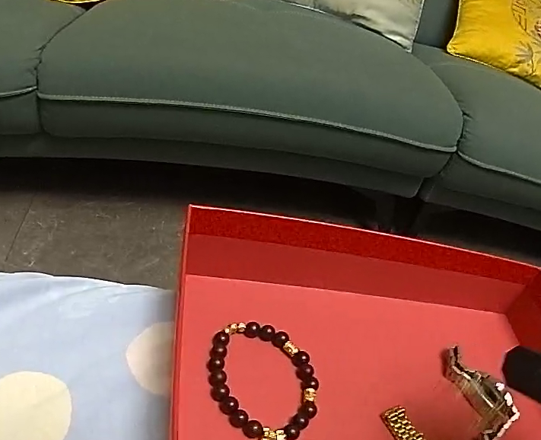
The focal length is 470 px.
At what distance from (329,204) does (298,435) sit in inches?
36.12

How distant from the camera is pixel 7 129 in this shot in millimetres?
684

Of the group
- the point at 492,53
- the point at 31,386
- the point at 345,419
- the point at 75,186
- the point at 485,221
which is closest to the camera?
the point at 31,386

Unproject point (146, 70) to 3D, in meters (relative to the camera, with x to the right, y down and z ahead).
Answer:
(-0.182, -0.232, 0.672)

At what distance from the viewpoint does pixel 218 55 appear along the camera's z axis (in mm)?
706

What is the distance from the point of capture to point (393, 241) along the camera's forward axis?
0.882 feet

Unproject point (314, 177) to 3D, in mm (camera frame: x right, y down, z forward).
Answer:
(78, -77, 848)

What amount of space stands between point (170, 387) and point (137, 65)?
22.78 inches

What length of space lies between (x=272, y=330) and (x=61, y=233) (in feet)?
2.380

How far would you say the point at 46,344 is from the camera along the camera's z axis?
0.213 metres

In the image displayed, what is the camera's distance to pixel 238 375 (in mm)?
223

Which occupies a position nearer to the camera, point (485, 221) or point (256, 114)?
point (256, 114)

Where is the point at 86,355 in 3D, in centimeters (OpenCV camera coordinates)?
(-9.2, 6.3, 21.4)

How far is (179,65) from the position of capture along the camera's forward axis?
683 mm

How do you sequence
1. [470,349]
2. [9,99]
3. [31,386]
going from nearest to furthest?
[31,386] < [470,349] < [9,99]

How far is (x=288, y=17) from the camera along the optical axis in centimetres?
87.8

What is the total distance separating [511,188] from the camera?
0.831 meters

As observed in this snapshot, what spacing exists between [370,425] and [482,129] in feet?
2.373

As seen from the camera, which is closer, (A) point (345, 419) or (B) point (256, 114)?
(A) point (345, 419)

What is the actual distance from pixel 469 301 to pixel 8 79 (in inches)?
27.24

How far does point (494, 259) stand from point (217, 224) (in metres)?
0.177

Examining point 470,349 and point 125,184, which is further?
point 125,184

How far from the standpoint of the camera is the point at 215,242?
259mm
